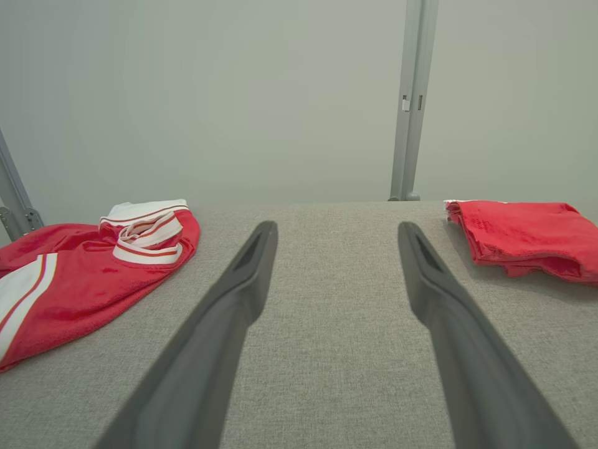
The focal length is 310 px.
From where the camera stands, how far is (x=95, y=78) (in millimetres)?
712

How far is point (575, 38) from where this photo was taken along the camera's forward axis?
0.624m

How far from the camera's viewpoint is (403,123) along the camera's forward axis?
73.8cm

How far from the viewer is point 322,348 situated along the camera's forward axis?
25.1cm

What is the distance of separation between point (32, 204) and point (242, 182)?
0.577 meters

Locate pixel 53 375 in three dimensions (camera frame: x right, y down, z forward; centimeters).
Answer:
(-19.2, 11.9, 25.3)

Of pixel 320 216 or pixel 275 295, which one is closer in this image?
pixel 275 295

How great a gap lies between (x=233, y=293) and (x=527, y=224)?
0.335 m

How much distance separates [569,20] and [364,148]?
21.85 inches

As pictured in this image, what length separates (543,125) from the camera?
0.721 m

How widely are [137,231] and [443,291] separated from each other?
382 mm

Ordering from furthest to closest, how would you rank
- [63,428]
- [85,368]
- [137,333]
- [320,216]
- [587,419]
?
[320,216], [137,333], [85,368], [63,428], [587,419]

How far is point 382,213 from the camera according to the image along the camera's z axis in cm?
45.3

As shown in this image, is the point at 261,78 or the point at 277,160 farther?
the point at 277,160

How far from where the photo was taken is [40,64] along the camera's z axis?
701 millimetres

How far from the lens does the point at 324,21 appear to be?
0.642 m

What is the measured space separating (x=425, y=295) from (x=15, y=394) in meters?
0.316

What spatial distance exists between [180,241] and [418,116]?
0.635 metres

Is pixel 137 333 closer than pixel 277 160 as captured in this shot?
Yes

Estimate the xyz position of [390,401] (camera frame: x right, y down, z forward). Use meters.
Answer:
(0.064, 0.125, 0.211)

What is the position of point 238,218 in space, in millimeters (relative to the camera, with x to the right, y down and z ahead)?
(-89, -9, 466)

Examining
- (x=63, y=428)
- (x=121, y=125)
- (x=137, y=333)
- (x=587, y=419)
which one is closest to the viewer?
(x=587, y=419)

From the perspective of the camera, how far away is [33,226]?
887 mm
